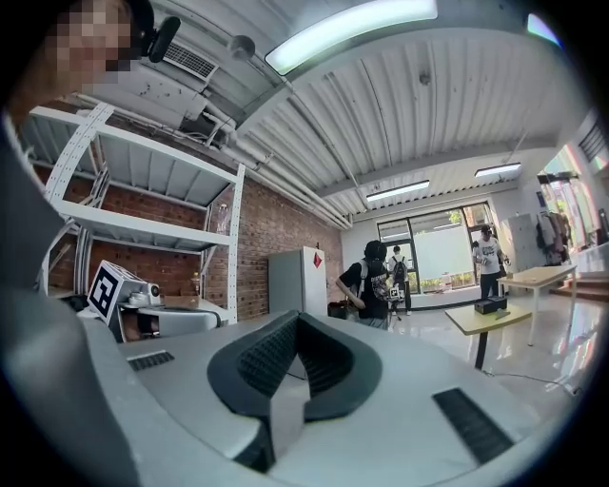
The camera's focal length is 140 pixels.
closer to camera (the point at (207,156) vs the point at (419,324)) = The point at (207,156)
depth to the point at (247,124) = 1.11 meters
real distance the point at (399,146) to the point at (228,306) = 2.62 meters
